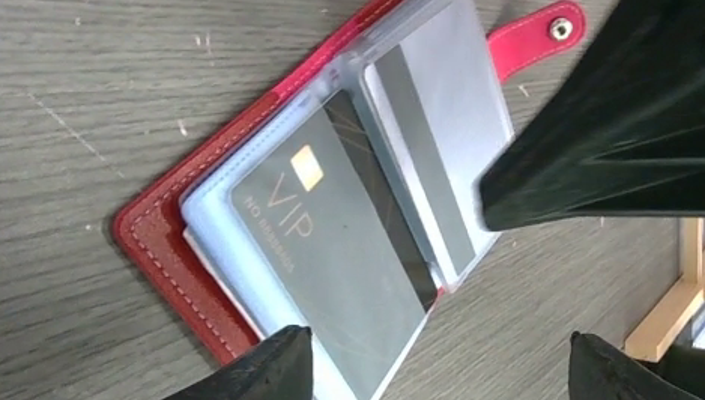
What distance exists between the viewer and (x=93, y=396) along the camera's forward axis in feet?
0.50

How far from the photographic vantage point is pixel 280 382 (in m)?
0.12

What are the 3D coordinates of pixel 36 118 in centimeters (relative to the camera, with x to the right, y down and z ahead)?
(-6.3, -1.6, 14.4)

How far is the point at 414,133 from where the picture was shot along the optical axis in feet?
0.70

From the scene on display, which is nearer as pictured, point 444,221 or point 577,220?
point 444,221

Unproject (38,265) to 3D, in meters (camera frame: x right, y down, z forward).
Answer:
(-0.064, 0.014, 0.144)

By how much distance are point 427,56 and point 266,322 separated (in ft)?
0.34

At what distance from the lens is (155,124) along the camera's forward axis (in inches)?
6.43

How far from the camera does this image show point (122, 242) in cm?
15.6

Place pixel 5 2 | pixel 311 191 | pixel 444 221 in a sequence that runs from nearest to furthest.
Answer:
pixel 5 2 < pixel 311 191 < pixel 444 221

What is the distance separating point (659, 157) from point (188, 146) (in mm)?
121

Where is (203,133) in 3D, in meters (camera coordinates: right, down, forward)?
(-0.036, -0.016, 0.173)

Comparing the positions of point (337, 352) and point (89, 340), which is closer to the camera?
point (89, 340)

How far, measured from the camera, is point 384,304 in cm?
21.2

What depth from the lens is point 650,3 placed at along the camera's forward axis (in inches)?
5.69

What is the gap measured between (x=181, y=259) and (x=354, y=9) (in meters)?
0.10

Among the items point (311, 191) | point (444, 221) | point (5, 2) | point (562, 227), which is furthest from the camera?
point (562, 227)

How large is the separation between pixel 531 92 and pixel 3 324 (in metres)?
0.23

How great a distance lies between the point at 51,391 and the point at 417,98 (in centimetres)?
13.3

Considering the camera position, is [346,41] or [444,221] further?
[444,221]

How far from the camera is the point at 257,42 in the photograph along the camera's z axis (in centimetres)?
18.5

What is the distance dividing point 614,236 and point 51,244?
0.34 m

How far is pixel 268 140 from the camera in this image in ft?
0.59
